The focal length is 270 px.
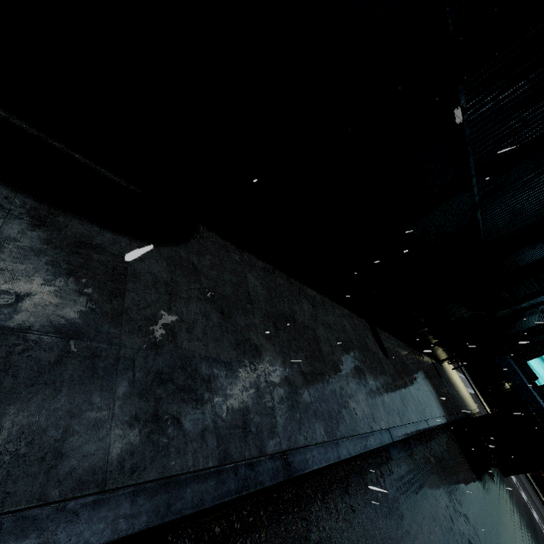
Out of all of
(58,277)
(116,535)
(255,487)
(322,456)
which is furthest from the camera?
(322,456)

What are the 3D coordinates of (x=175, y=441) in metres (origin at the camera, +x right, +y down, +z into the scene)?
(-1.03, 1.81, 2.90)

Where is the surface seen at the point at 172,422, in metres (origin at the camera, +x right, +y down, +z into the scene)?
(-1.09, 1.65, 2.99)

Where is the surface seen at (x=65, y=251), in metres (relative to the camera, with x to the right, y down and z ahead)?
(-2.31, -0.23, 3.03)

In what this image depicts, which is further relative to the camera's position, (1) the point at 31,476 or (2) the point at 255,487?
(2) the point at 255,487

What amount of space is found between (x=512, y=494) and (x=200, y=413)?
29984mm

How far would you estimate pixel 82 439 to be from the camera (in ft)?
7.57

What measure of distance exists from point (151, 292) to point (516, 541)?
21908mm

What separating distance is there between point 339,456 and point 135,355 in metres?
4.26

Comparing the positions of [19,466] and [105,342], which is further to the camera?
[105,342]

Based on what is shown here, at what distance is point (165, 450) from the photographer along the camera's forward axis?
109 inches

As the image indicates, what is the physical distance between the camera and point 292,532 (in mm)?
3775

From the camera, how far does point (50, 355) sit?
244 cm

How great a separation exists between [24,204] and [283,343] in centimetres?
454

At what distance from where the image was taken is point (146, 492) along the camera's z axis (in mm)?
2447

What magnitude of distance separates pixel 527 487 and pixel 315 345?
4573 centimetres

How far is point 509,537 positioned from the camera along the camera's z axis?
13.2 m

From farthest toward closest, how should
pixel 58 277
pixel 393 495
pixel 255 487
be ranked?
1. pixel 393 495
2. pixel 255 487
3. pixel 58 277

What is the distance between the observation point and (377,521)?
5461 millimetres

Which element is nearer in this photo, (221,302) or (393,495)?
(221,302)

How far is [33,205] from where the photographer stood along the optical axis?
3021 mm

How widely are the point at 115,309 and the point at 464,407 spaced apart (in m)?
29.1

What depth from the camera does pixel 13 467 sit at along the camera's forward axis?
1.93 meters
